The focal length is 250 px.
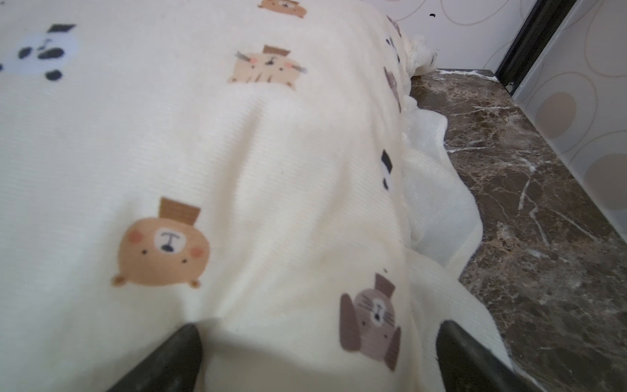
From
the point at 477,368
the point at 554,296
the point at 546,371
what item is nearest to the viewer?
the point at 477,368

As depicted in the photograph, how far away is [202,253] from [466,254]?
18.4cm

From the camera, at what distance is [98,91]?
94 mm

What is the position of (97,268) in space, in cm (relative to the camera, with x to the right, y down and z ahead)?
(-6.6, 2.1, 7.6)

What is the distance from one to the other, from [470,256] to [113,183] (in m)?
0.22

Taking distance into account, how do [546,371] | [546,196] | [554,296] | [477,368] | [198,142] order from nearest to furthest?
[477,368] < [198,142] < [546,371] < [554,296] < [546,196]

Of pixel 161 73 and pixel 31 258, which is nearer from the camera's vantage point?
pixel 31 258

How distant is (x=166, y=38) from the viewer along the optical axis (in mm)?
112

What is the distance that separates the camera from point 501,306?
0.17 m

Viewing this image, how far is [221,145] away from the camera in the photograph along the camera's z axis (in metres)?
0.09

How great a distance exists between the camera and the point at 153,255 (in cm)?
8.0

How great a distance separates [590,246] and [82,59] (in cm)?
34.9

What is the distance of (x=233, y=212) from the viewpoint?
3.55 inches

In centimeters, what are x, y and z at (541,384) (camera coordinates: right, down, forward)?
(13.7, 10.5, 14.5)

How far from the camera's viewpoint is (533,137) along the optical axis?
0.908 ft

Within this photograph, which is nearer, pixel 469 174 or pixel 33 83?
pixel 33 83

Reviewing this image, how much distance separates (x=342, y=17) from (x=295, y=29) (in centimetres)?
4.9

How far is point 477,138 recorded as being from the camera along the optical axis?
274 millimetres

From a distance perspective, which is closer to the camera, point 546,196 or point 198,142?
point 198,142

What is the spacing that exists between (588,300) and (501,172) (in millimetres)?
117

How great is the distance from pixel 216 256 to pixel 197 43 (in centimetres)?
9.2

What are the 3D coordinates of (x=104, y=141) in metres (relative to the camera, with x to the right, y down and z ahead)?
(-0.073, -0.018, 0.086)

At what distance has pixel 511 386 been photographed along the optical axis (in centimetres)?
6.2
